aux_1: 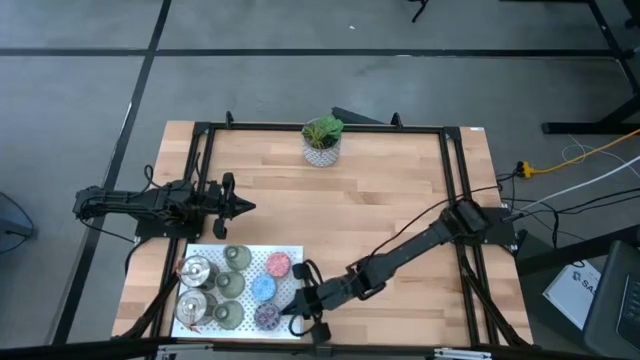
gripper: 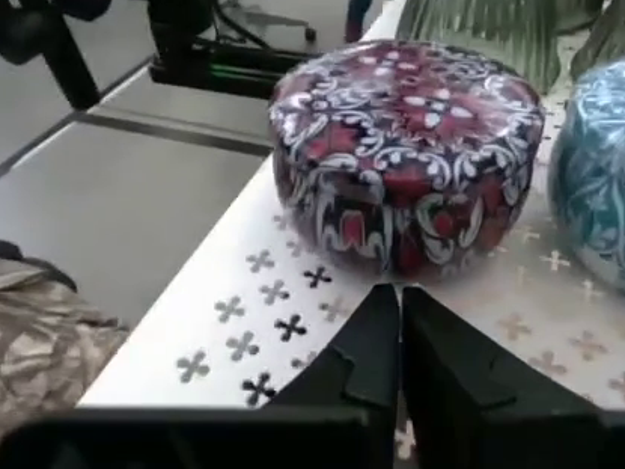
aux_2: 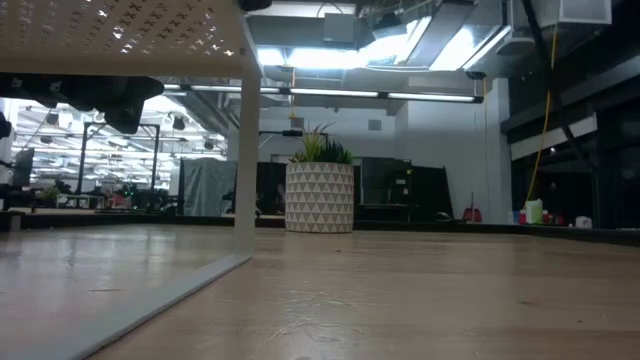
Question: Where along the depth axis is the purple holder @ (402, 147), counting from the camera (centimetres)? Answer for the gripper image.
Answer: roughly 10cm

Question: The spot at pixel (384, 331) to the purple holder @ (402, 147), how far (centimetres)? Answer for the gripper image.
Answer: roughly 4cm

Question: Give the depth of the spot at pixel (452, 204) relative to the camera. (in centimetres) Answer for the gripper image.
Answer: roughly 9cm

